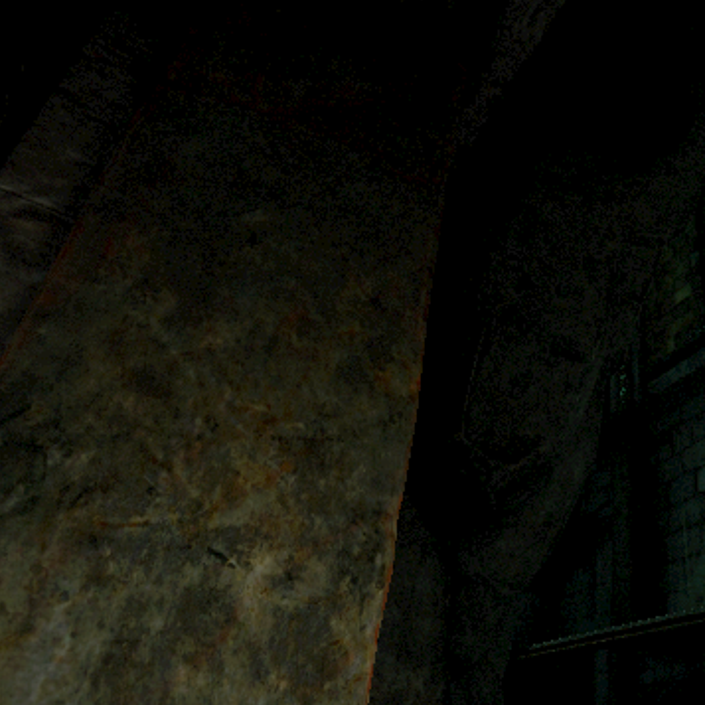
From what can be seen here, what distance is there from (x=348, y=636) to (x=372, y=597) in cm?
7

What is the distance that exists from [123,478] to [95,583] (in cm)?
14

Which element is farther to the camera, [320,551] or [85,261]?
[85,261]

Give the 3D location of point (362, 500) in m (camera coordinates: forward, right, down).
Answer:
(1.00, 0.02, 0.24)

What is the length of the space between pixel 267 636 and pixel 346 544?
178mm

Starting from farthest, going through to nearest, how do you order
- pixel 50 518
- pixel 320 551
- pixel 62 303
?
1. pixel 62 303
2. pixel 320 551
3. pixel 50 518

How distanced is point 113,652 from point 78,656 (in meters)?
0.04

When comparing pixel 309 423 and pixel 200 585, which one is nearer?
pixel 200 585

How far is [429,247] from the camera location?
1.34 metres

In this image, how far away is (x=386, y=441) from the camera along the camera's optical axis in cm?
107

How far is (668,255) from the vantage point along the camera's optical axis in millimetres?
15806

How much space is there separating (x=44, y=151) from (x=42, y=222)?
0.18 meters

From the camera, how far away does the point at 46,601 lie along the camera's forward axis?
0.80 metres

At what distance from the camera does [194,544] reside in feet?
2.90

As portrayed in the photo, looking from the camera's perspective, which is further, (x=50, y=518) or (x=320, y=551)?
(x=320, y=551)

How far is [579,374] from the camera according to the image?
2786 mm

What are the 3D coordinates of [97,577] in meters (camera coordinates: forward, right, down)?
(0.83, -0.32, 0.29)

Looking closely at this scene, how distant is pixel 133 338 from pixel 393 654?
184 cm

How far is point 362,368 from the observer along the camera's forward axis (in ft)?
3.70

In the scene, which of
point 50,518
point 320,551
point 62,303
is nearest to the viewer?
point 50,518

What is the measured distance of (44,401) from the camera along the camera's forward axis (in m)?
0.93

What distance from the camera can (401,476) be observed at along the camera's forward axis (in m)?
1.05

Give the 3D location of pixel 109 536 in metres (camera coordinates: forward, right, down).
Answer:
(0.86, -0.31, 0.25)
